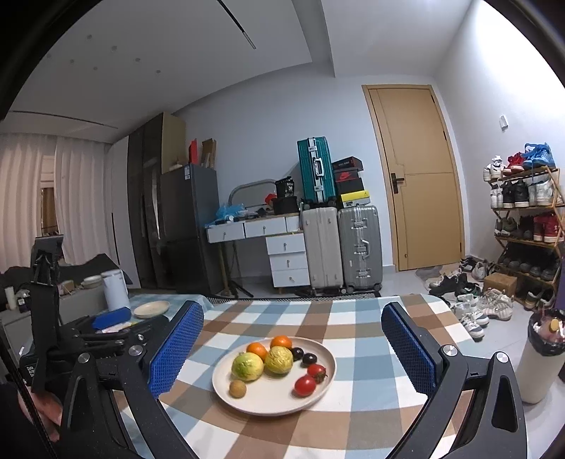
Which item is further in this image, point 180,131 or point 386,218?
point 180,131

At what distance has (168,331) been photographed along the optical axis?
0.076m

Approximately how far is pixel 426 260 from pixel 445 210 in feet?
2.063

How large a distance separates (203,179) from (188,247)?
0.767 m

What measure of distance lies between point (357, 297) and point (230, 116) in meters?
2.573

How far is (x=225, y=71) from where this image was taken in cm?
190.9

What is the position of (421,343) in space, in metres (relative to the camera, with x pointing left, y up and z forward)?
(-0.051, -0.039, 0.068)

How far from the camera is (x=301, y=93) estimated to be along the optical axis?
84.62 inches

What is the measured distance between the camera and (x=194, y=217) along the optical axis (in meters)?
2.046

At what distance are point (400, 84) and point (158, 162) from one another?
123.90 inches

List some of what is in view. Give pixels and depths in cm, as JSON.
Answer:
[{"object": "small brown fruit", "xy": [238, 388], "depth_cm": 25.4}]

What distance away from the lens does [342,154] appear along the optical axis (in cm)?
217.8

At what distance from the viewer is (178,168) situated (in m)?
2.015

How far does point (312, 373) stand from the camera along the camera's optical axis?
27.6 centimetres

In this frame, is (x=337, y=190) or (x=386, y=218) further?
(x=386, y=218)

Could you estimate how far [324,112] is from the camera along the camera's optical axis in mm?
2137

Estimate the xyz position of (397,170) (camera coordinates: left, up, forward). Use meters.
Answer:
(-1.144, 0.803, 2.076)

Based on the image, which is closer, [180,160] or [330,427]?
[330,427]
